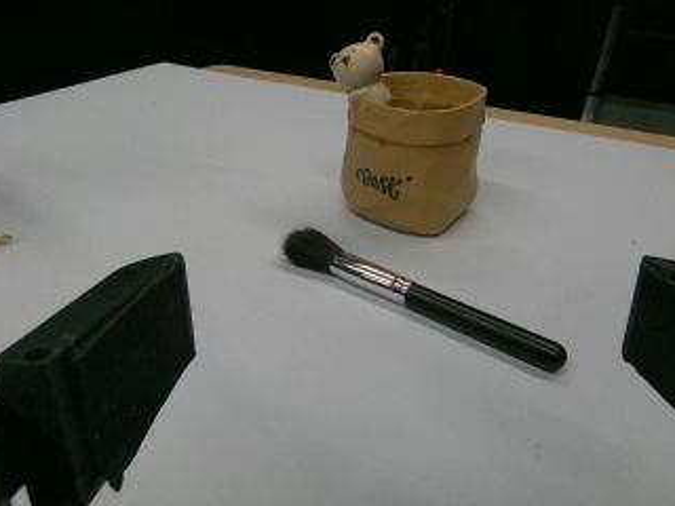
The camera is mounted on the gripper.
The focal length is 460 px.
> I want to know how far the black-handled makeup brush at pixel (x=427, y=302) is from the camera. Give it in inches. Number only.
8.2
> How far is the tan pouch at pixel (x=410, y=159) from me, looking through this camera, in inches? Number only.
9.5
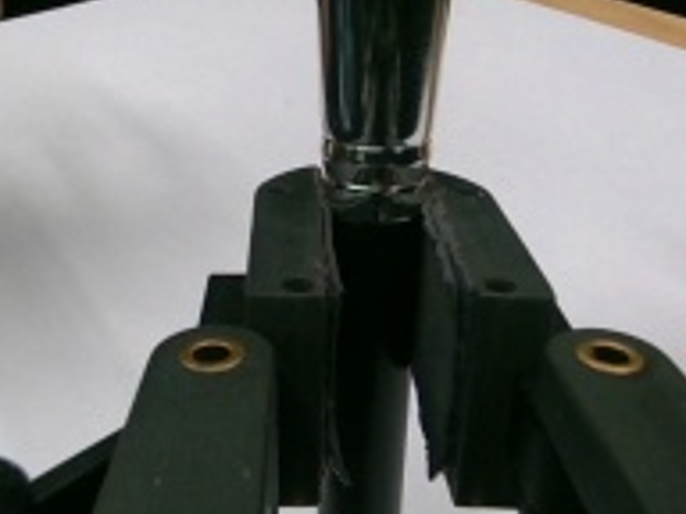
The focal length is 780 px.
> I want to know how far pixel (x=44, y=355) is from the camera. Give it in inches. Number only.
9.8
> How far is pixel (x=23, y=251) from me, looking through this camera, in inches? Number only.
11.6
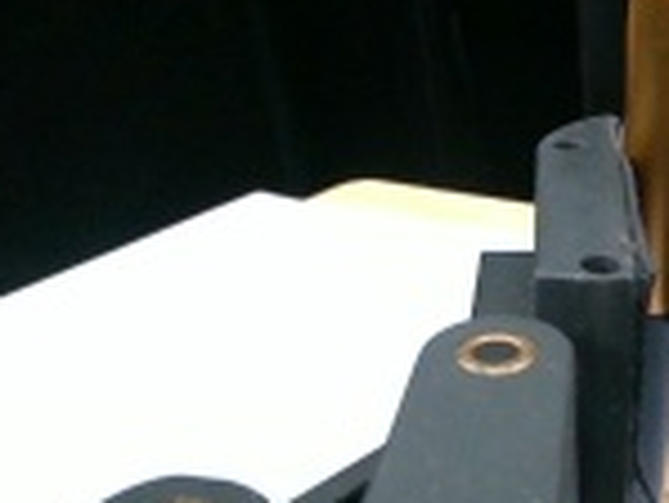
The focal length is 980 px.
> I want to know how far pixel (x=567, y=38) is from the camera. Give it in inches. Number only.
59.6
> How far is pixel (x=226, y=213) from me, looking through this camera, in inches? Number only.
30.2
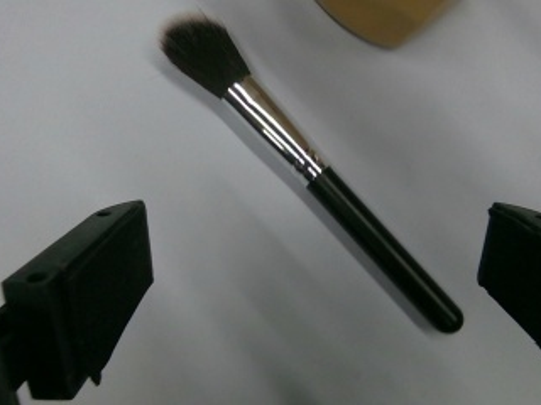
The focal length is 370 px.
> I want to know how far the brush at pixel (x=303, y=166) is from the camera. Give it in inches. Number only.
5.4
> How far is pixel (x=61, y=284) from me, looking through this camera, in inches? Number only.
2.4
